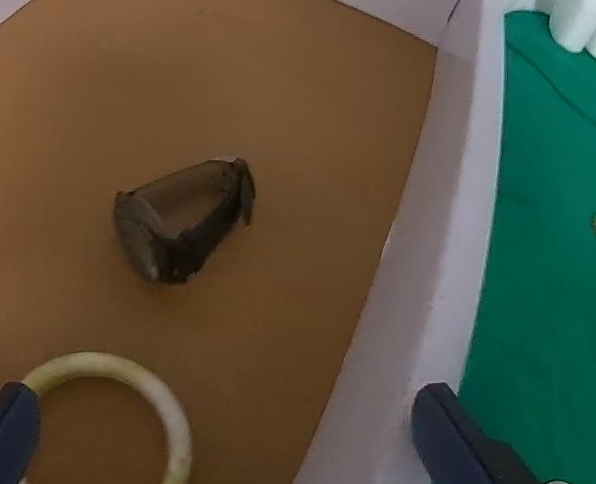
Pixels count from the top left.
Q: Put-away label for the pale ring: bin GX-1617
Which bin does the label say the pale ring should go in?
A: The label says the pale ring should go in bin GX-1617.
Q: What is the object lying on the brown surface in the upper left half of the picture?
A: It is a dark, partly see-through object with a rounded end, possibly a small container or a piece of eyewear.
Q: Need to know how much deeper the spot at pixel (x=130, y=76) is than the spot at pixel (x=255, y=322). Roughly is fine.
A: 6 cm
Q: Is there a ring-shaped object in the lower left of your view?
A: Yes
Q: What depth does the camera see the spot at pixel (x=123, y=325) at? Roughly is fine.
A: 20 cm
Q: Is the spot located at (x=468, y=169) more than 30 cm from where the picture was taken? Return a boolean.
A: False
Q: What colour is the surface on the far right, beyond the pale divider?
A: Green
